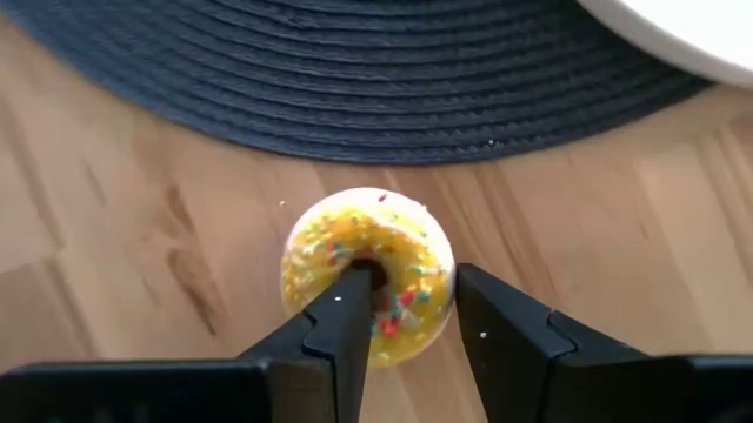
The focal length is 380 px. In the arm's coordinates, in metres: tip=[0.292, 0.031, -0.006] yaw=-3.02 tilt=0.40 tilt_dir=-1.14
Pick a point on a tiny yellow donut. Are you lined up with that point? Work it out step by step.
Tiny yellow donut: at (340, 246)
Spot straight below the gripper: (419, 278)
Offset right in the image ~ -0.020 m
Offset up in the image ~ 0.009 m
Image right, in the arm's axes = (cos(yaw), sin(yaw)) = (cos(-3.02), sin(-3.02)) = (-0.993, -0.121)
Image up, in the arm's axes = (-sin(yaw), cos(yaw)) = (0.121, -0.993)
Move = offset right * image right + offset up * image up = -0.020 * (-0.993, -0.121) + 0.009 * (0.121, -0.993) = (0.021, -0.007) m
New position = tip + move = (0.292, 0.031) + (0.021, -0.007) = (0.313, 0.024) m
Length of the move = sqrt(0.021**2 + (-0.007)**2) = 0.022 m
Lined up (within 0.02 m)? 0.022 >= 0.02, so no
